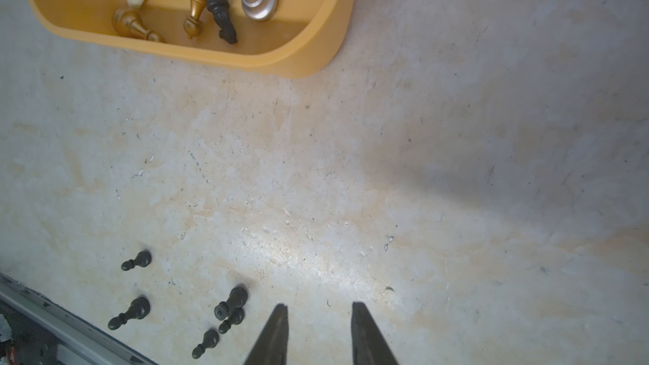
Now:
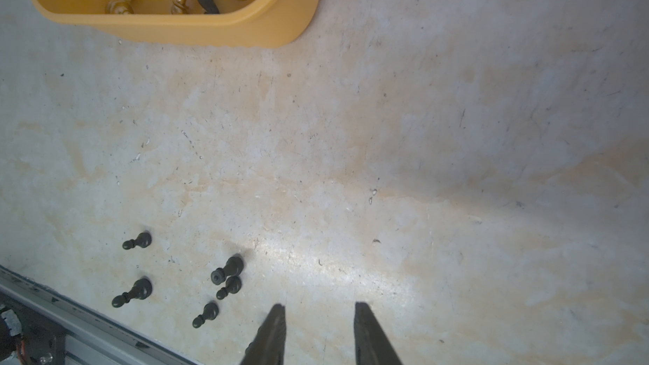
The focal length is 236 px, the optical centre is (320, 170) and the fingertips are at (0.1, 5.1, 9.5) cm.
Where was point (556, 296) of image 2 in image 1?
out of view
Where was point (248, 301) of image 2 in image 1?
[250, 333]
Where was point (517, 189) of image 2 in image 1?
[542, 254]
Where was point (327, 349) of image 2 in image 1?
out of view
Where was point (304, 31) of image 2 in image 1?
[327, 64]
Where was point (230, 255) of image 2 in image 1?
[234, 284]
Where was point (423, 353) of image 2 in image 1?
out of view
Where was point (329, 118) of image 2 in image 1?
[348, 157]
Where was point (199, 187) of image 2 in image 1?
[205, 212]
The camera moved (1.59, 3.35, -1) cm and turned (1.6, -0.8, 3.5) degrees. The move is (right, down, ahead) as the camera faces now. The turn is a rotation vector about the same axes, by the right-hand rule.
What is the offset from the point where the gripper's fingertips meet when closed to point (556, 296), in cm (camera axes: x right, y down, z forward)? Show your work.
Match in image 1: out of view, so can't triangulate
Depth by eye ≈ 15.5 cm
Right of the camera ≈ 15.6 cm
Down from the camera ≈ 7.7 cm
From the fingertips = (right, down, depth) - fingertips = (15.6, 7.7, 15.5) - (0.1, 5.1, 9.5) = (15.5, 2.6, 6.0) cm
Is that point where the fingertips would close? no
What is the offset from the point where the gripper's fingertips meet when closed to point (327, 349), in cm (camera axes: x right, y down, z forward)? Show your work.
Match in image 1: out of view, so can't triangulate
Depth by eye ≈ 20.6 cm
Right of the camera ≈ 0.6 cm
Down from the camera ≈ 14.6 cm
From the fingertips = (right, down, depth) - fingertips = (0.6, 14.6, 20.6) - (0.1, 5.1, 9.5) = (0.5, 9.5, 11.1) cm
Is that point where the fingertips would close? no
